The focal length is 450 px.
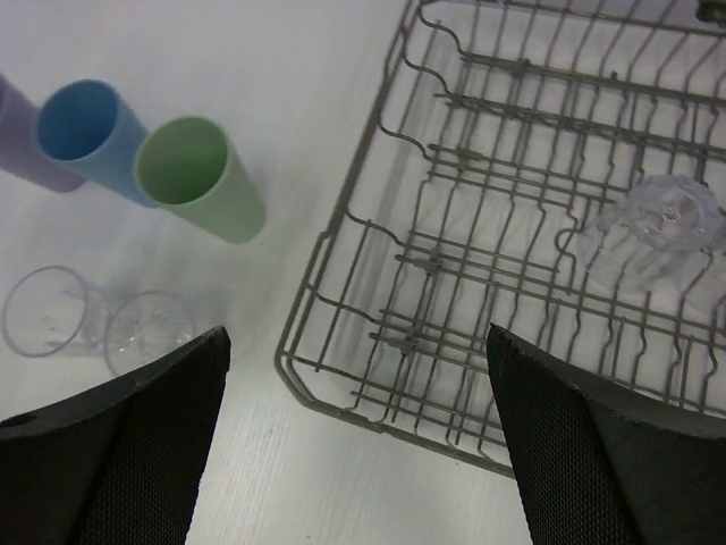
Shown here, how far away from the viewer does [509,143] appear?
47.2cm

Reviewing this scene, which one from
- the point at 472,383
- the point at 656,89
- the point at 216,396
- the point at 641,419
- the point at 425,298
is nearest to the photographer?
the point at 641,419

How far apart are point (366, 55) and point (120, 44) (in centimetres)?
33.3

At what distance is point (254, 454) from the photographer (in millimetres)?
420

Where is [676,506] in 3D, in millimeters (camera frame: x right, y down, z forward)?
(43, 32, 60)

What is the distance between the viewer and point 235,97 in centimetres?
53.6

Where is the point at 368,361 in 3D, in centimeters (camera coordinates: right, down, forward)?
(0.7, 8.4, 42.4)

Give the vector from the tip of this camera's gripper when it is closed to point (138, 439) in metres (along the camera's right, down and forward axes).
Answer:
(-0.043, 0.013, -0.061)

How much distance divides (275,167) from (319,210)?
0.252 feet

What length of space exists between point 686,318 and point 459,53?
1.196 ft

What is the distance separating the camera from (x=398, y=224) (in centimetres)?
46.5

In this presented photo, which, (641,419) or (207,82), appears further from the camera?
(207,82)

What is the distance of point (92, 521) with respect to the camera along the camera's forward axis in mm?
74

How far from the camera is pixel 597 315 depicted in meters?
0.41

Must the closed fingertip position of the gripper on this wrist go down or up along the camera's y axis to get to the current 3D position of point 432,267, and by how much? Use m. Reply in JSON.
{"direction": "up", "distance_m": 0.027}

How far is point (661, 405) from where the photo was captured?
3.18 inches

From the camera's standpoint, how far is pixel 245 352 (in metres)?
0.45

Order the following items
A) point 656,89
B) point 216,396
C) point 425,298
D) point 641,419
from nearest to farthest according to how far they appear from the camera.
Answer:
point 641,419
point 216,396
point 425,298
point 656,89

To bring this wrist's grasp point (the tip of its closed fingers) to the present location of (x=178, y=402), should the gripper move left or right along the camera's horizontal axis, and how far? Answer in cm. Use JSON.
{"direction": "left", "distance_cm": 4.2}

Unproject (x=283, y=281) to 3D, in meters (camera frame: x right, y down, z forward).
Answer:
(-0.081, 0.008, 0.464)

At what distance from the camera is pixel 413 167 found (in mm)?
481

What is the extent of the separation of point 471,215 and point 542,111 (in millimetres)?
141

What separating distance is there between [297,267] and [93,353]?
0.777 ft

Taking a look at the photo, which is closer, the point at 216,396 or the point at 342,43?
the point at 216,396

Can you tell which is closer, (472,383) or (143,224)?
(472,383)

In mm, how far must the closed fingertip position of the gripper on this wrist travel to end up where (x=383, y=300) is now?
295

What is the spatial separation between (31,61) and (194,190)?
14.77 inches
